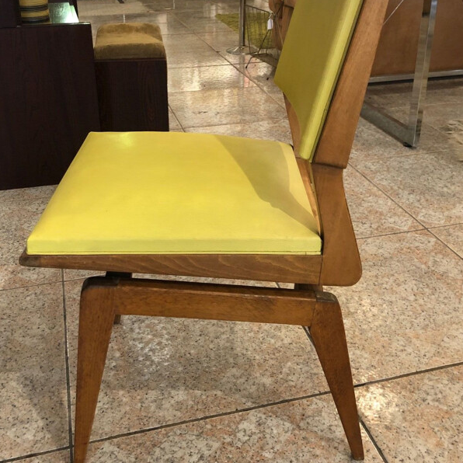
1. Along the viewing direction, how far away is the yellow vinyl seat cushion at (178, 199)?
1.50m
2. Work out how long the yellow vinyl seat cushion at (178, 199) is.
0.43m
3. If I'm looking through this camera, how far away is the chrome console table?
2.41m
